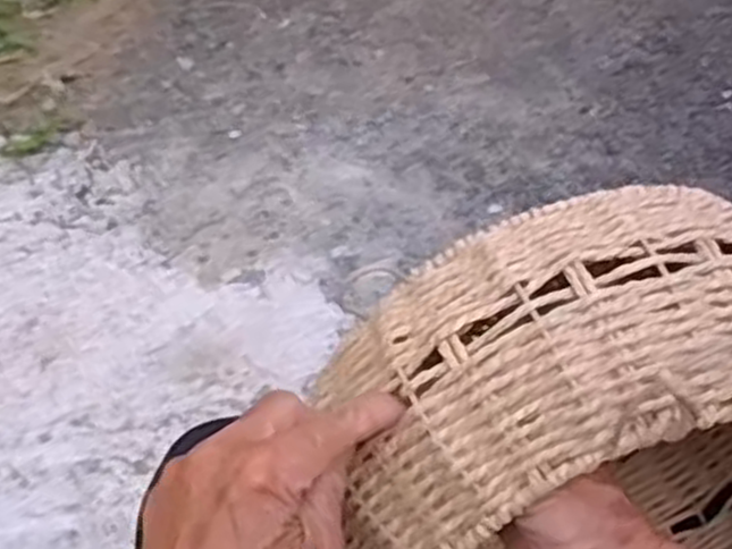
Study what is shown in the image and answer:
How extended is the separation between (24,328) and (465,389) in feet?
3.252

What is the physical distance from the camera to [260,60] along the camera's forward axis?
1.566 meters

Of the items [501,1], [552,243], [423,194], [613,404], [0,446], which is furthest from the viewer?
[501,1]

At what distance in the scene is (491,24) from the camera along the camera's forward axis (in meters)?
1.591

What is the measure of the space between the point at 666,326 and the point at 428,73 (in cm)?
122.6

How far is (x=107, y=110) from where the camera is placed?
1514mm

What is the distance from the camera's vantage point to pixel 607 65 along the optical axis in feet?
4.948

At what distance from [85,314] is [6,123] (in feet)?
1.516

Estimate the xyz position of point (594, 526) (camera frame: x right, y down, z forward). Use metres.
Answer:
(0.093, 0.103, 0.364)

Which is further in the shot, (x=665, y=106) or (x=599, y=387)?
(x=665, y=106)

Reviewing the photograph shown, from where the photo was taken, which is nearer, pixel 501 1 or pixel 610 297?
pixel 610 297

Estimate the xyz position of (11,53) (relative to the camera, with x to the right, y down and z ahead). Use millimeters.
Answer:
(-616, -383, 1625)

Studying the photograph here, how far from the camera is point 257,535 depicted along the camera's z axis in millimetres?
318

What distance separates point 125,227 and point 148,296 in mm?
153

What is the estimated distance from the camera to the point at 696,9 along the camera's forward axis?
5.298 ft

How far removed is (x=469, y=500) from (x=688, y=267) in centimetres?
13.4

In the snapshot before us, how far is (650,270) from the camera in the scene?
0.371m

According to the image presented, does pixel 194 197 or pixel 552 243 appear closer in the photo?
pixel 552 243

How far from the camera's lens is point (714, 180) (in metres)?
1.302

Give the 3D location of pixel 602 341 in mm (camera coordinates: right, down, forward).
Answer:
(94, 27, 357)

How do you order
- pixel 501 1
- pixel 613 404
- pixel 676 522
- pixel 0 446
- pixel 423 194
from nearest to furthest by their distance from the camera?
pixel 613 404
pixel 676 522
pixel 0 446
pixel 423 194
pixel 501 1

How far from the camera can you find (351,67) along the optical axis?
1549 mm

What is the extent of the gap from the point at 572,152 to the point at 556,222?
100.8cm
